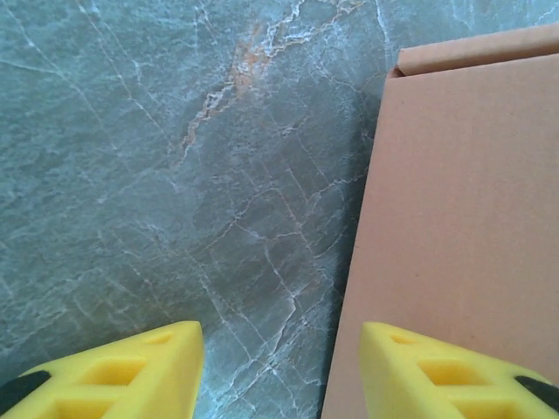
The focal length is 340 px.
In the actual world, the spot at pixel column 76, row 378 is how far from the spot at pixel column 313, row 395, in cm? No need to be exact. 9 centimetres.
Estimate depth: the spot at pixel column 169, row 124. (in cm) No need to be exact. 8 centimetres.
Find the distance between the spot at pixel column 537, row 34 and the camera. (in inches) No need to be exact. 3 inches.
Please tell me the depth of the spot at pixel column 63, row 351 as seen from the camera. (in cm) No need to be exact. 8 centimetres.
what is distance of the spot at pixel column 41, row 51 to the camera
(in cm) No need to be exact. 7 centimetres.
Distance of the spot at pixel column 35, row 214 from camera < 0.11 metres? Yes.
